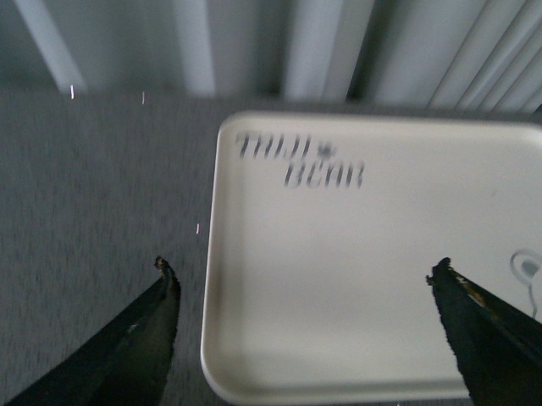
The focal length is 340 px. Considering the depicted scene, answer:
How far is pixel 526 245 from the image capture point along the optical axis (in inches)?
12.51

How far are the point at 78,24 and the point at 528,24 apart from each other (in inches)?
17.68

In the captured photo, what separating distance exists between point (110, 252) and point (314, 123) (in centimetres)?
25.0

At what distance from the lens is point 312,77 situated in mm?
374

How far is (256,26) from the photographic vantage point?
34.7 cm

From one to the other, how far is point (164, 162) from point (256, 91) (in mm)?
152

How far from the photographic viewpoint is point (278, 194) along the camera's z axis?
0.327 m

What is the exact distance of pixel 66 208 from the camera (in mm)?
292

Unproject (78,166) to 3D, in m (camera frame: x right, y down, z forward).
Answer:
(-0.186, -0.041, 0.325)

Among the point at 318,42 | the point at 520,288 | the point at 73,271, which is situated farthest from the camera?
the point at 318,42

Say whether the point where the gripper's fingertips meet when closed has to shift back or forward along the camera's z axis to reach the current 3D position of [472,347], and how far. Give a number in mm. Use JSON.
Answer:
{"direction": "back", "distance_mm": 21}

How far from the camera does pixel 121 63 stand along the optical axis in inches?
15.17

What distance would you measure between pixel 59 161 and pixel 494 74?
0.473m

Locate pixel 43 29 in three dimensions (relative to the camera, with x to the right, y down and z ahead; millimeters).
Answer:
(-232, -183, 342)

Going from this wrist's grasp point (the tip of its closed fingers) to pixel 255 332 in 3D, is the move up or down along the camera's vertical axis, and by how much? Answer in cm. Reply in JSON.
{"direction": "down", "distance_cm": 6.5}

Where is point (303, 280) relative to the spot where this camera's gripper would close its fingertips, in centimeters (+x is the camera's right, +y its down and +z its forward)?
(1.7, 3.6, 16.5)

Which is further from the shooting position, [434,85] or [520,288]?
[434,85]

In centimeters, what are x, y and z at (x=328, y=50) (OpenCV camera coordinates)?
(5.8, -16.0, 34.0)

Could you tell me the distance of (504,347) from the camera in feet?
0.235

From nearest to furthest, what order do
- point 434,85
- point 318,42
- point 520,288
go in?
point 520,288, point 318,42, point 434,85

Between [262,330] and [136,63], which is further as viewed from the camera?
[136,63]

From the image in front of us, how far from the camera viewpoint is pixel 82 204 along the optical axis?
0.296 meters

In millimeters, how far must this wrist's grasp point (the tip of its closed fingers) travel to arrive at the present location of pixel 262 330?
150

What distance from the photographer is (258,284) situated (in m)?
0.260

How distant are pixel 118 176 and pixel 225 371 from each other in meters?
0.207

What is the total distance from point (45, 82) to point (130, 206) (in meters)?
0.227

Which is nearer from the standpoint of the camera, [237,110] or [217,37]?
[217,37]
